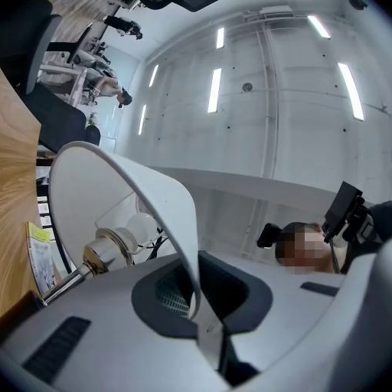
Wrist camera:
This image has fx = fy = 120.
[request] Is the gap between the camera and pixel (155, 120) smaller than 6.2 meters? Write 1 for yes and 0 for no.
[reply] 1
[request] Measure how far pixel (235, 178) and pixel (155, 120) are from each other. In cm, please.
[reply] 426.2 centimeters
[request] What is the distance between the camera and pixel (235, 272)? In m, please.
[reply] 0.071 meters
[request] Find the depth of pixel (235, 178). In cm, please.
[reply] 122.1 centimeters
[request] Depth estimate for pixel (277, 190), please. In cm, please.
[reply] 98.5 centimeters
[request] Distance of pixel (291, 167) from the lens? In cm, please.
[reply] 174.2 centimeters
